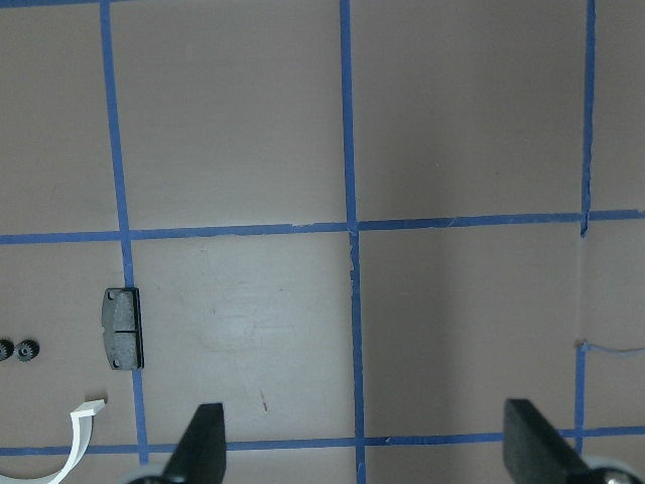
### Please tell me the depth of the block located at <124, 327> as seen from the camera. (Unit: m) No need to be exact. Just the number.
0.50

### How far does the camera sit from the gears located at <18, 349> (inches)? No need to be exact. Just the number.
20

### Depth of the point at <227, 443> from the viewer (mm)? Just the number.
531

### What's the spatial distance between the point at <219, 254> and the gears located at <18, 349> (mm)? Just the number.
242

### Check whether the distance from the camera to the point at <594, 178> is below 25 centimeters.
No.

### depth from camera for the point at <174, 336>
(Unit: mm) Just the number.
512

